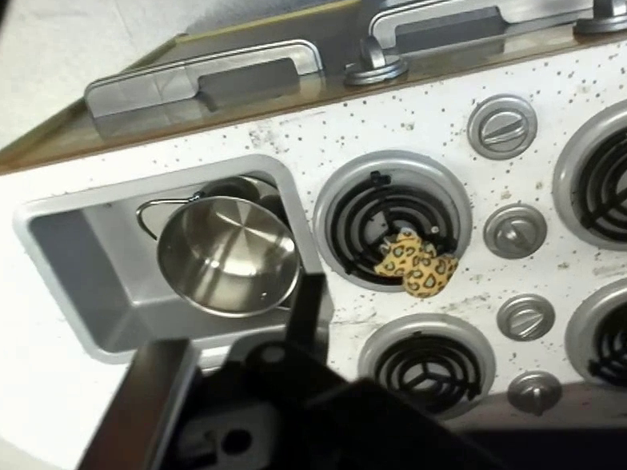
> How far into the scene is the point at <415, 61>, counting from the camera? Round it.
20 inches or so.
> depth from camera for the point at <368, 201>
Round it.
It's about 19 inches away.
> please estimate depth for the point at <421, 117>
Round it.
It's roughly 18 inches from the lens.
> What's the depth to the point at <355, 315>? Round it.
Roughly 22 inches.
> How far from the camera would you say the point at <272, 160> is? Round it.
I'd say 19 inches.
> Depth reading at the point at <502, 359>? Round it.
Its depth is about 22 inches.
